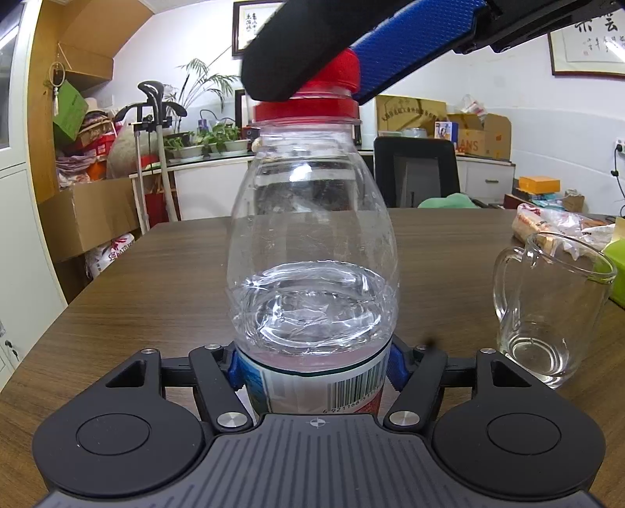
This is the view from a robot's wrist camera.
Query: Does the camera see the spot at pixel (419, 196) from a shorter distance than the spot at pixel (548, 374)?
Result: No.
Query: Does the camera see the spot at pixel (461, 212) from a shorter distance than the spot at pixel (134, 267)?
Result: No.
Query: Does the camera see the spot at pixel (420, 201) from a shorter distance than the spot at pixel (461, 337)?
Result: No.
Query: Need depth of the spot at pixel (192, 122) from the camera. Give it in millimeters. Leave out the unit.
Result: 1590
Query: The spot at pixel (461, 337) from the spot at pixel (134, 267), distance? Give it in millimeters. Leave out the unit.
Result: 390
